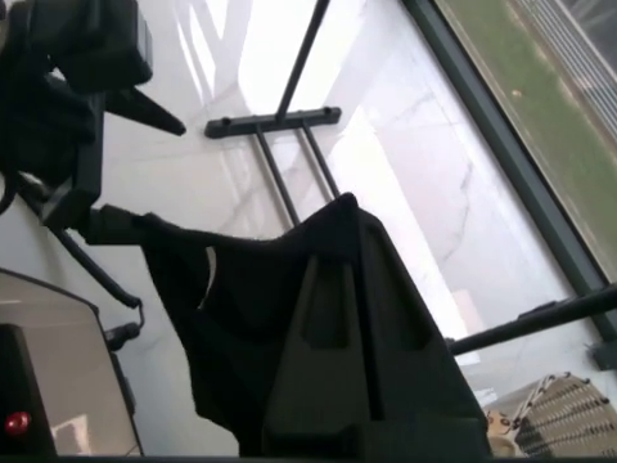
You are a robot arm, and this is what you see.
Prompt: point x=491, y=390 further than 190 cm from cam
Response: no

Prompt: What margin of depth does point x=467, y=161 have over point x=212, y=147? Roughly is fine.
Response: ~32 cm

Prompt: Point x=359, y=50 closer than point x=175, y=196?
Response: no

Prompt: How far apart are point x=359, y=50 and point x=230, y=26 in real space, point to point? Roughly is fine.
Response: ~47 cm

